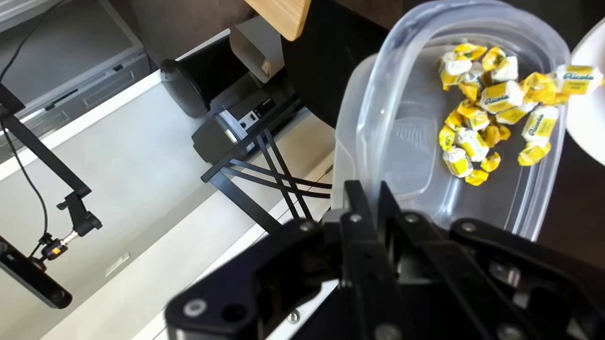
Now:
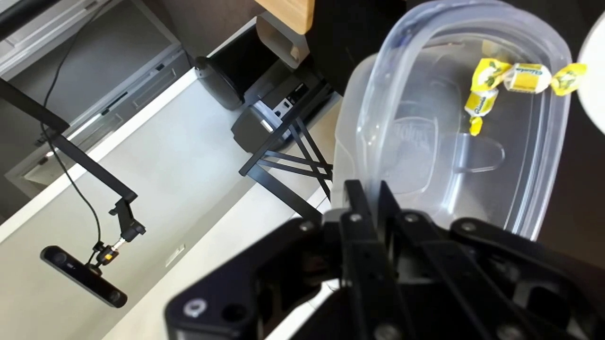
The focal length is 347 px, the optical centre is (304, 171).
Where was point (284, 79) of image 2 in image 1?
[251, 93]
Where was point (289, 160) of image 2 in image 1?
[254, 170]
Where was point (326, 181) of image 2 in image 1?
[289, 194]
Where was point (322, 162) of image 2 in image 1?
[287, 174]
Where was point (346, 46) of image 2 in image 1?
[321, 63]
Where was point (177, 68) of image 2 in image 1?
[137, 71]
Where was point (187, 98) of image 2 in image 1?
[147, 101]
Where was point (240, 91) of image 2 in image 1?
[207, 98]
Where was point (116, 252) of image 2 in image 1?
[65, 247]
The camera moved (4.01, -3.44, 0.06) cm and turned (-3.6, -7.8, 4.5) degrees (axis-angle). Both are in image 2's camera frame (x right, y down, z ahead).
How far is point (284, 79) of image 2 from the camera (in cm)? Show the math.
Match in image 1: (251, 93)
Lens distortion: small
Corrected for the turn = (251, 93) rotated by (3.6, 7.8, -4.5) degrees = (291, 73)
Parallax in x = 291 - 284 = 7 px, too small to triangulate
Depth ≈ 177.8 cm
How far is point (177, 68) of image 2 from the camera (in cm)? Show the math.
Match in image 1: (137, 71)
Lens distortion: small
Corrected for the turn = (137, 71) rotated by (3.6, 7.8, -4.5) degrees = (182, 64)
Parallax in x = 182 - 177 = 5 px, too small to triangulate
Depth ≈ 346.7 cm
